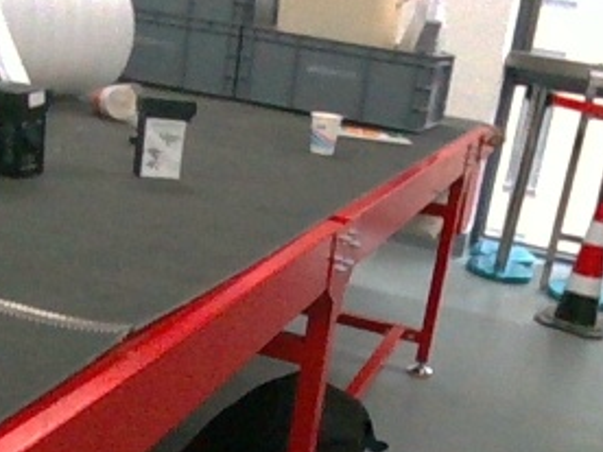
Between the spot at pixel (x=60, y=274) and the spot at pixel (x=158, y=387), the more distant from the lens is the spot at pixel (x=60, y=274).
Looking through the camera, the spot at pixel (x=49, y=442) is about 0.638 m away.
Between the spot at pixel (x=191, y=385) and the spot at pixel (x=5, y=435), the greater distance from the camera belongs to the spot at pixel (x=191, y=385).
The spot at pixel (x=191, y=385) and the spot at pixel (x=5, y=435) are 0.289 m apart.
The distance from the spot at pixel (x=158, y=387) to the spot at pixel (x=162, y=378) is 0.012 m.
The Euclidean distance from the spot at pixel (x=49, y=442) to the spot at pixel (x=60, y=274) measures 0.365 m.
The camera sees the spot at pixel (x=162, y=378) at a depth of 0.825 m.
